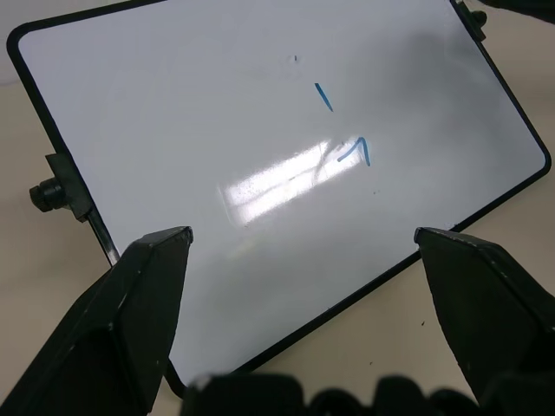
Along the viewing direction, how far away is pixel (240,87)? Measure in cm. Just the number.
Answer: 18.4
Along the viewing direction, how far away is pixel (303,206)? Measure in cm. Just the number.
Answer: 17.9
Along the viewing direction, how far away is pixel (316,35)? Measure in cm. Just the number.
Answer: 20.2
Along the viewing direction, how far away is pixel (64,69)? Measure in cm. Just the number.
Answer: 16.0
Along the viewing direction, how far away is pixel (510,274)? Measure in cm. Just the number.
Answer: 6.8
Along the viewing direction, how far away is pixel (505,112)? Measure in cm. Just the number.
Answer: 23.2
